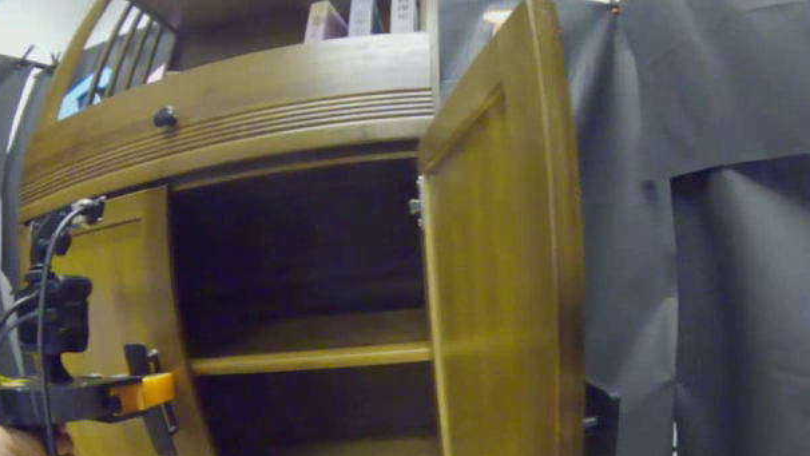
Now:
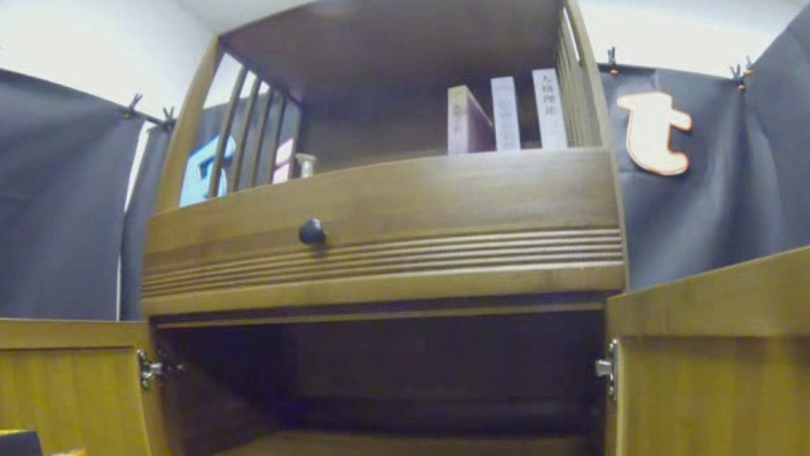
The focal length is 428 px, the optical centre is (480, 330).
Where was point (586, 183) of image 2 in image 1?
[414, 58]
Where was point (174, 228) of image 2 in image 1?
[49, 139]
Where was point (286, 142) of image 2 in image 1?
[160, 66]
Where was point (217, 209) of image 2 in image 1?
[86, 116]
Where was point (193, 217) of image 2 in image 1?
[66, 127]
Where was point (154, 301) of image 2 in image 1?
[29, 207]
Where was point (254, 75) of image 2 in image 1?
[137, 10]
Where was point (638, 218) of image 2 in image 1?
hidden
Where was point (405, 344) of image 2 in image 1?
[258, 234]
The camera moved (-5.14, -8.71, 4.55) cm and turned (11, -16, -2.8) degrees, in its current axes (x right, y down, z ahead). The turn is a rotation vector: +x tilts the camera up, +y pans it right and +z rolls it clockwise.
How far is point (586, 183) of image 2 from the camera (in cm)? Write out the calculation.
In image 1: (414, 58)
Lens distortion: too large to triangulate
Depth by eye ~ 34.8 cm
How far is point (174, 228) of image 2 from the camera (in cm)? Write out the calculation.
In image 1: (49, 139)
Lens distortion: too large to triangulate
Depth by eye ~ 40.4 cm
